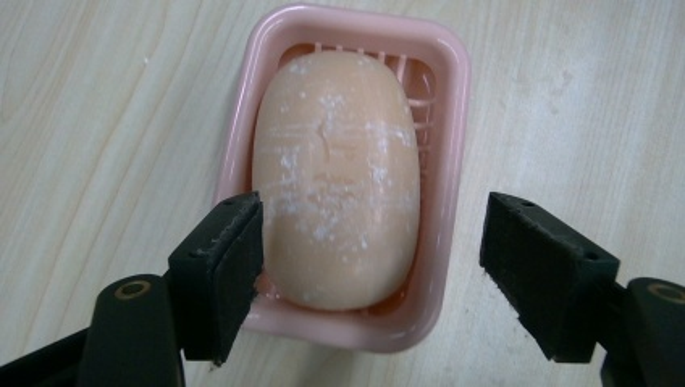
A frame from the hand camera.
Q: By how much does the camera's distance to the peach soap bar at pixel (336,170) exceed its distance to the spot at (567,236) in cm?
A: 4.1 cm
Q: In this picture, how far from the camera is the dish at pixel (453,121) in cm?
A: 12.9 cm
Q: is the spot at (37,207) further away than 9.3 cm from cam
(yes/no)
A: yes
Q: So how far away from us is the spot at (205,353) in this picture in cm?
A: 6.9 cm
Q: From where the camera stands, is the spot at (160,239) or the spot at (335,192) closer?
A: the spot at (335,192)
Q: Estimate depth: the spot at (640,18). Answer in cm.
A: 16.5 cm
